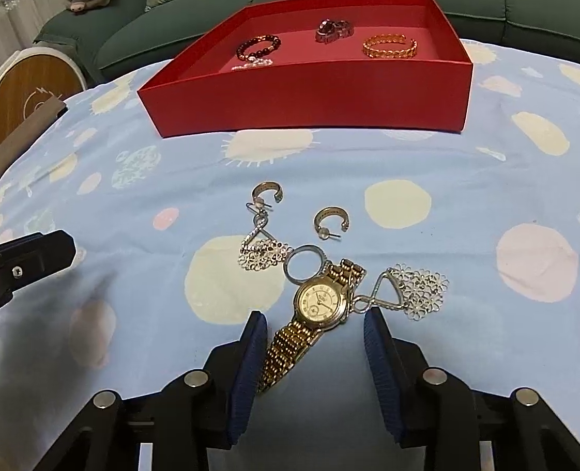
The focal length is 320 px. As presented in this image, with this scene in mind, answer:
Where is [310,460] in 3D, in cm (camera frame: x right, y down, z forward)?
(0.6, 8.3, 9.6)

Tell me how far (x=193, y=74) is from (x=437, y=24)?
247 mm

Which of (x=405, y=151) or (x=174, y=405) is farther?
(x=405, y=151)

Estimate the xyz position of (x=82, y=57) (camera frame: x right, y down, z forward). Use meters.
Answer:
(-0.874, -0.727, 0.952)

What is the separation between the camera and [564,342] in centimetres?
9.2

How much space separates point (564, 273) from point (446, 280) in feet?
0.210

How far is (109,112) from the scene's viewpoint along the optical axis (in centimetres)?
34.4

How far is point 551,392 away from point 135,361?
0.189 metres

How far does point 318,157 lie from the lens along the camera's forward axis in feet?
0.627

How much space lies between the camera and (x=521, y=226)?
131mm

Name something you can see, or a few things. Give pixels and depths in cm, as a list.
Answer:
- gold watch (320, 303): 12.9 cm
- red box (314, 107): 19.7 cm
- tablecloth (546, 169): 14.6 cm

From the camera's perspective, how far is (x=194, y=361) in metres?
0.131

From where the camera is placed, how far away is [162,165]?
229mm

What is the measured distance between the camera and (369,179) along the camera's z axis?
172 millimetres

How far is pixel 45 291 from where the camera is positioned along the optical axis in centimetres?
18.2

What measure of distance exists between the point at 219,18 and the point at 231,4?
2.35 inches

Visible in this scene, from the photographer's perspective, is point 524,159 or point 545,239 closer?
point 545,239

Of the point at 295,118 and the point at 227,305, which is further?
the point at 295,118
